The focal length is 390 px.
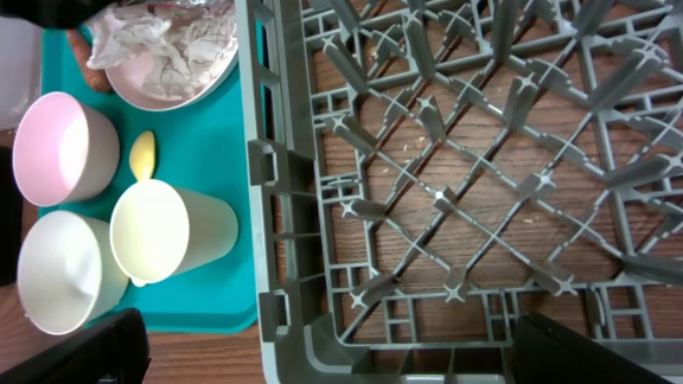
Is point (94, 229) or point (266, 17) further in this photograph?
point (94, 229)

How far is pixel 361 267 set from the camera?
11.94 inches

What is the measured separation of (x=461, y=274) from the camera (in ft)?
0.775

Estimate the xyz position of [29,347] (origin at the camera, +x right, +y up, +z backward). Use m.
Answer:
(-0.371, -0.185, -0.442)

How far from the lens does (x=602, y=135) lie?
10.19 inches

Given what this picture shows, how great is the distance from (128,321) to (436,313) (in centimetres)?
24.6

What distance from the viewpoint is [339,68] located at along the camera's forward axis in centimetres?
26.7

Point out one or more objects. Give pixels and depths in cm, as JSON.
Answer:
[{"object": "pink bowl", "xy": [59, 149], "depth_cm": 42.8}]

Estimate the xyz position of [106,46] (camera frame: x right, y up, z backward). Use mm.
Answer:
(-237, 146, -375)

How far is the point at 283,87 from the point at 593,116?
218 millimetres

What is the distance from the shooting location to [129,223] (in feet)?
0.973

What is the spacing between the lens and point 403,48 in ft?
1.007

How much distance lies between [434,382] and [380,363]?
74 mm

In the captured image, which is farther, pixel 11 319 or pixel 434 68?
pixel 11 319

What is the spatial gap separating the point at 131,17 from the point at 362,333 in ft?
1.165

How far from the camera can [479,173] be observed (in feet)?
0.955

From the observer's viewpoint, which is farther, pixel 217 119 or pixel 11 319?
pixel 11 319

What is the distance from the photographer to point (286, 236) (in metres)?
0.260
